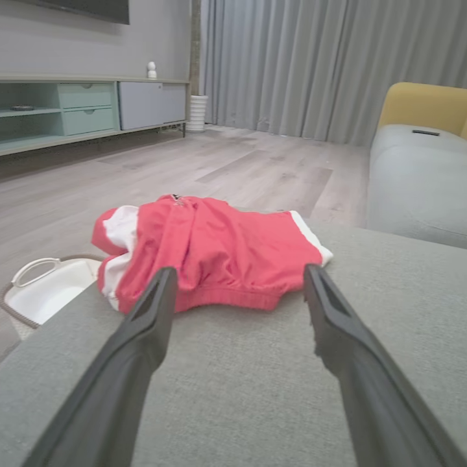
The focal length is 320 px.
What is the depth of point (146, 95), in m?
2.43
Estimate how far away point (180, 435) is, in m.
0.21
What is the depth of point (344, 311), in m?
0.09
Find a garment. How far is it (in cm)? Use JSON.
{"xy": [213, 250], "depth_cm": 31.5}
